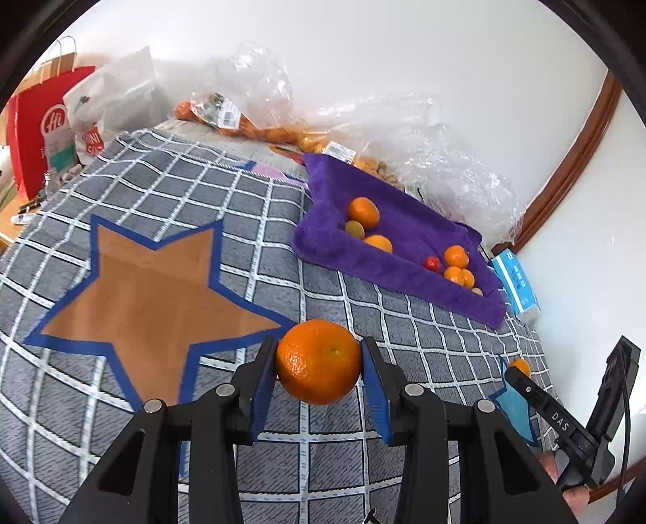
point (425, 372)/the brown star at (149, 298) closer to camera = The brown star at (149, 298).
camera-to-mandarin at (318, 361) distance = 93 mm.
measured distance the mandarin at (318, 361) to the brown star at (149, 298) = 120 mm.
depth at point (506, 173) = 499 mm.
